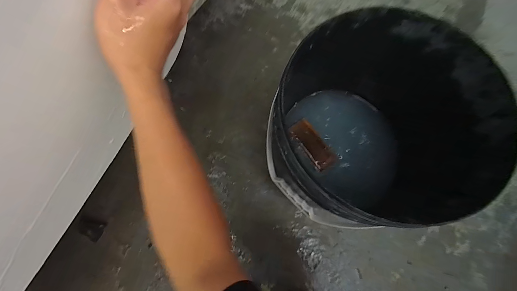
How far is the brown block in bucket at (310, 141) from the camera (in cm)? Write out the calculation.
Endpoints: (295, 122), (330, 166)
True size ≈ 12.1 cm
Size in pixels = √((330 - 295)² + (166 - 122)²) = 56 px
Focal length ≈ 230 px
Depth = focal length × true size / size in pixels = 230 × 12.1 / 56 = 49.7 cm
